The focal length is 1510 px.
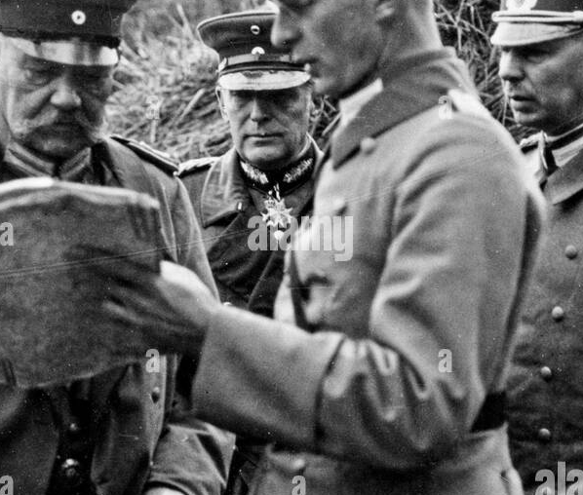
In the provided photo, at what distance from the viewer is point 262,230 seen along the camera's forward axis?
4116 mm

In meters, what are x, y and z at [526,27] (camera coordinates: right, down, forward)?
(0.53, -0.49, 3.39)

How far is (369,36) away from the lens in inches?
96.1

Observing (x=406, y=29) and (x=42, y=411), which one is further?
(x=42, y=411)

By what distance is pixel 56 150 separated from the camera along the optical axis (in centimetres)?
299

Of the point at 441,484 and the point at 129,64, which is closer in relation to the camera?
the point at 441,484

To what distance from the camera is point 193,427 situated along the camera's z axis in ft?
9.99

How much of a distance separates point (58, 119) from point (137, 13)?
323cm

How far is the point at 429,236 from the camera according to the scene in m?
2.23

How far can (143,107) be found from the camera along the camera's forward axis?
5418 millimetres

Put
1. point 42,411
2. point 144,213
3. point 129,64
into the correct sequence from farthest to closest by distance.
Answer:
point 129,64 > point 42,411 > point 144,213

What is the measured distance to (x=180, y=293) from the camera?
2.26 m

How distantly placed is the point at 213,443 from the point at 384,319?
94cm

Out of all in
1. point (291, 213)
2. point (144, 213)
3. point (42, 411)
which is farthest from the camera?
point (291, 213)

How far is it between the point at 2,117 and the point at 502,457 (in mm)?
1241

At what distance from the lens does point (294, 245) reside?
8.18ft

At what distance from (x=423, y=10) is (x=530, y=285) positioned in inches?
38.0

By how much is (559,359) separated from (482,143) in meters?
1.03

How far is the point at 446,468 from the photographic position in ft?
7.88

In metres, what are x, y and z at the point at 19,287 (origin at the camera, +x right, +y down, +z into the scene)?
(-0.42, 0.06, 2.32)

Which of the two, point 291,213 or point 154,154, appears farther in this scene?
point 291,213

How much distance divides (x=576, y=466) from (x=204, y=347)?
1.24 meters

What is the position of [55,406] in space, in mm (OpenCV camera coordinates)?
(-464, 313, 2955)
